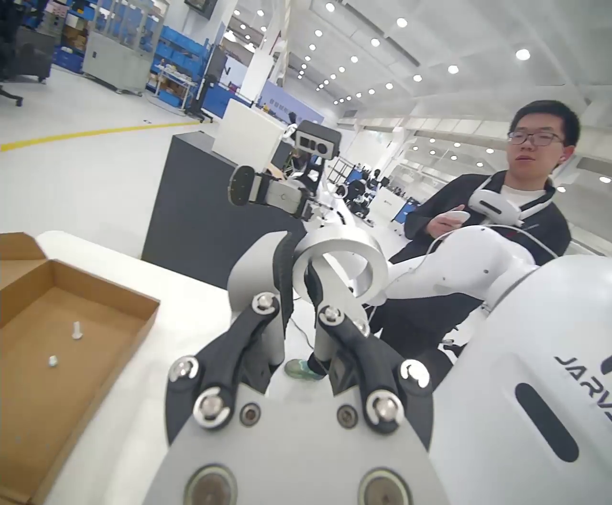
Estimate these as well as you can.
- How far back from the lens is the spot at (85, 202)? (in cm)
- 173.9 cm
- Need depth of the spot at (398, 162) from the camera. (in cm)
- 711.0 cm
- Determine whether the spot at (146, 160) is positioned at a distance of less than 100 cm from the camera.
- no
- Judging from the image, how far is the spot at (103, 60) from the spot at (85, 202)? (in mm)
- 4553 mm
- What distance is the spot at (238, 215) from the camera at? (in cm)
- 114.4 cm
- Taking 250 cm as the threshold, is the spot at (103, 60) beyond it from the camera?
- yes
